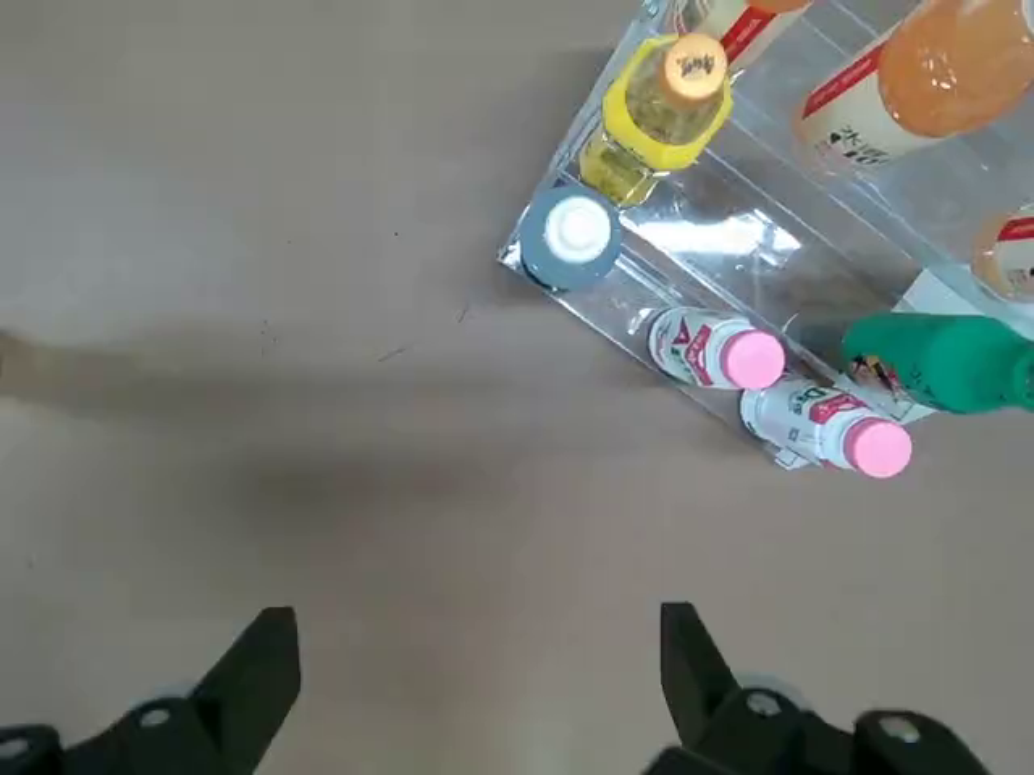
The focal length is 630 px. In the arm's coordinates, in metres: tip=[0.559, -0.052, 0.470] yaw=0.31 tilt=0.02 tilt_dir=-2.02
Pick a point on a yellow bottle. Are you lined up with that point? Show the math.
Yellow bottle: at (669, 100)
Where the gripper would land: (518, 384)
Error right in the picture ~ 0.079 m
Error up in the picture ~ 0.171 m
Picture right, in the arm's axes = (cos(yaw), sin(yaw)) = (cos(0.31), sin(0.31)) = (0.952, 0.305)
Picture up, in the arm's axes = (-sin(yaw), cos(yaw)) = (-0.305, 0.952)
Move = error right * picture right + error up * picture up = 0.079 * (0.952, 0.305) + 0.171 * (-0.305, 0.952) = (0.023, 0.187) m
Goal = tip + move = (0.559, -0.052) + (0.023, 0.187) = (0.582, 0.135) m
Length of the move = sqrt(0.023**2 + 0.187**2) = 0.188 m
Lined up (within 0.02 m)? 0.188 >= 0.02, so no
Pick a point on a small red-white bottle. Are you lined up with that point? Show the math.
Small red-white bottle: at (805, 418)
Where the gripper would land: (518, 384)
Error right in the picture ~ 0.225 m
Error up in the picture ~ -0.012 m
Picture right, in the arm's axes = (cos(yaw), sin(yaw)) = (cos(0.31), sin(0.31)) = (0.952, 0.305)
Picture up, in the arm's axes = (-sin(yaw), cos(yaw)) = (-0.305, 0.952)
Move = error right * picture right + error up * picture up = 0.225 * (0.952, 0.305) + (-0.012) * (-0.305, 0.952) = (0.218, 0.057) m
Goal = tip + move = (0.559, -0.052) + (0.218, 0.057) = (0.777, 0.005) m
Length of the move = sqrt(0.218**2 + 0.057**2) = 0.225 m
Lined up (within 0.02 m)? 0.225 >= 0.02, so no
